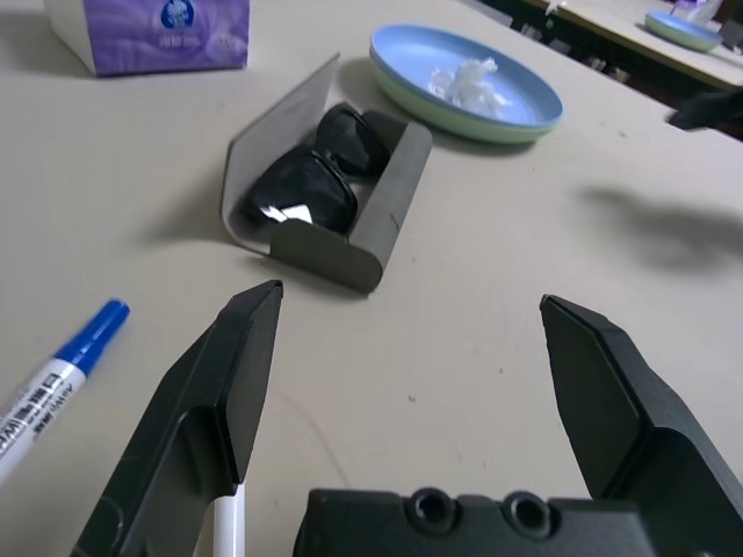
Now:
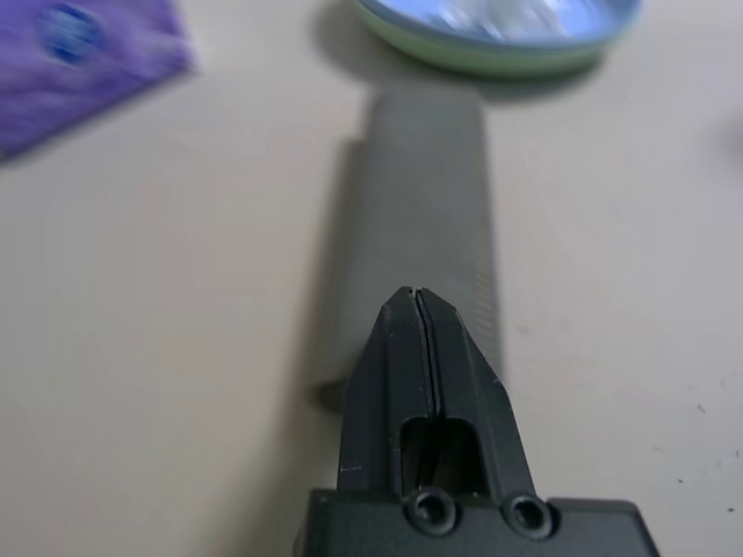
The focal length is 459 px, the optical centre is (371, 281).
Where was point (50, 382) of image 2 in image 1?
[104, 196]
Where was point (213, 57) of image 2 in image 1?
[262, 65]
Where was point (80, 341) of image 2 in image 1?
[128, 183]
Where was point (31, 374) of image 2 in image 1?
[93, 189]
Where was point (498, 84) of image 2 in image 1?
[454, 138]
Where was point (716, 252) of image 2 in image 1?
[557, 262]
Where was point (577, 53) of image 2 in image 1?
[511, 134]
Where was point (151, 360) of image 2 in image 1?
[172, 205]
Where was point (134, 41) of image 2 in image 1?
[215, 34]
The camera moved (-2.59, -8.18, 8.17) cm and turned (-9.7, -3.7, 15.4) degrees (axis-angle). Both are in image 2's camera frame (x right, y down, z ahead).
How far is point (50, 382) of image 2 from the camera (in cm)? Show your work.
Same point in image 1: (104, 196)
Lens distortion: small
Without the rotation = (104, 196) rotated by (9.7, 3.7, -15.4) degrees = (111, 189)
Disparity in y = 189 - 382 = -193 px
Pixels from centre = 189 - 281 = -92 px
Depth = (focal length * move down - pixels from centre * move ahead) / disparity = (459 * (-8.18) - (-92) * 8.17) / (-193) = (-3754.62 - (-751.64)) / (-193) = -3002.98 / (-193) = 15.6 cm
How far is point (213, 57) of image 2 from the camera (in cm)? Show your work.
Same point in image 1: (262, 65)
Lens distortion: small
Without the rotation = (262, 65) rotated by (9.7, 3.7, -15.4) degrees = (216, 4)
Disparity in y = 4 - 57 = -53 px
Pixels from centre = 4 - 281 = -277 px
Depth = (focal length * move down - pixels from centre * move ahead) / disparity = (459 * (-8.18) - (-277) * 8.17) / (-53) = (-3754.62 - (-2263.09)) / (-53) = -1491.53 / (-53) = 28.1 cm
